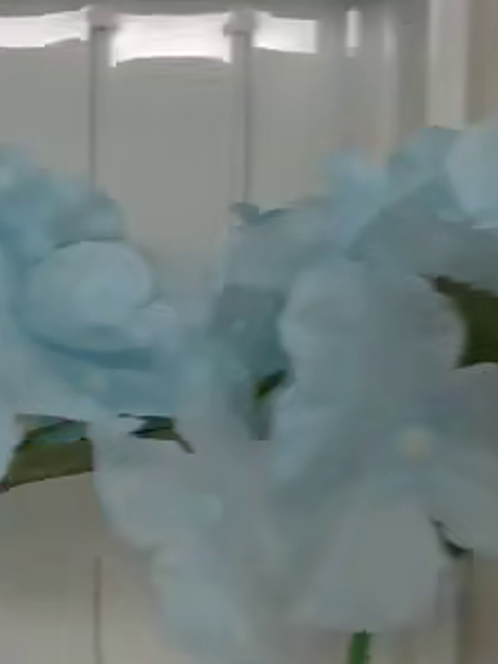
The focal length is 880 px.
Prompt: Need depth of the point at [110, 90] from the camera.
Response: approx. 30.6 cm

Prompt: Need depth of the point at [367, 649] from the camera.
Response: approx. 30.8 cm

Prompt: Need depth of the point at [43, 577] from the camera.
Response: approx. 30.8 cm

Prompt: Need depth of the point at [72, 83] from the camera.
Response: approx. 30.6 cm

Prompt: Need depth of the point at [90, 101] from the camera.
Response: approx. 30.6 cm

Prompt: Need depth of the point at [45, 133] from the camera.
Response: approx. 30.6 cm

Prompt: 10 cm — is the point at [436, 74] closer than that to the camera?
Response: no

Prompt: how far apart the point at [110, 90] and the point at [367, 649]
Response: approx. 21.5 cm

